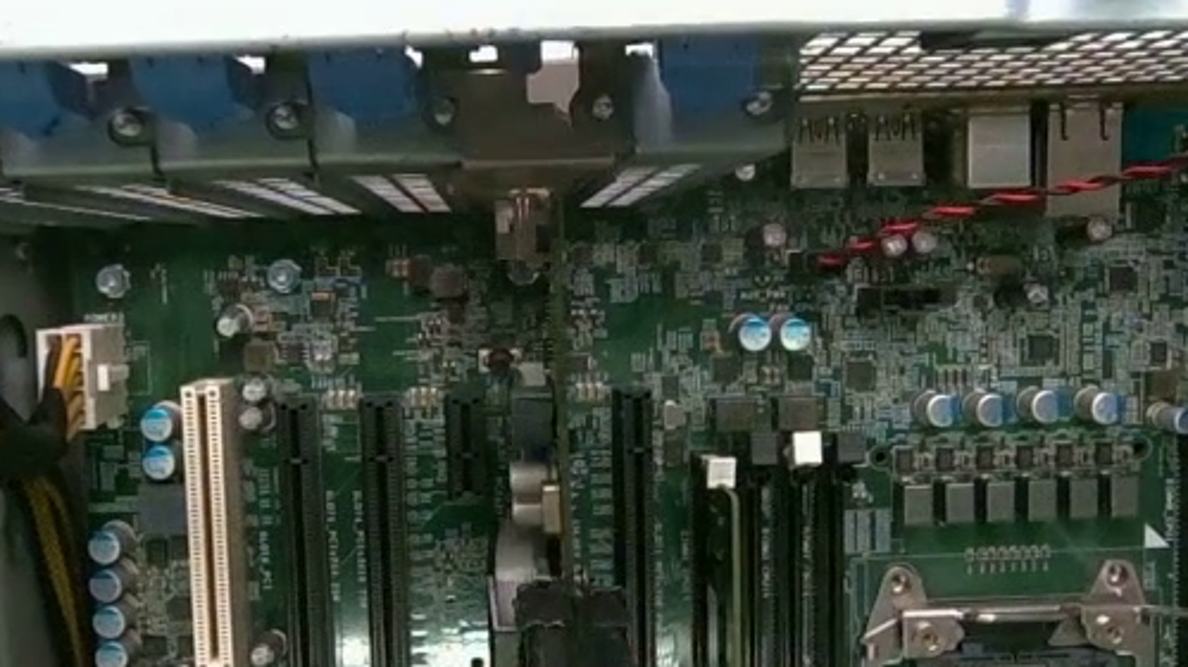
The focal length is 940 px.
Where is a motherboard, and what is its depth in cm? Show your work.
Position in the image: (879, 477)
Edge pixels: (102, 429), (1181, 480)
Size in the image = √((1181 - 102)² + (480 - 429)²) = 1080 px
Physical size ≈ 27.3 cm
Distance from the camera = focal length · physical size / size in the image = 940 · 27.3 / 1080 = 23.8 cm
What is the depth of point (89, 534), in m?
0.232
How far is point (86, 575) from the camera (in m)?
0.229
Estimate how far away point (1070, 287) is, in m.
0.234
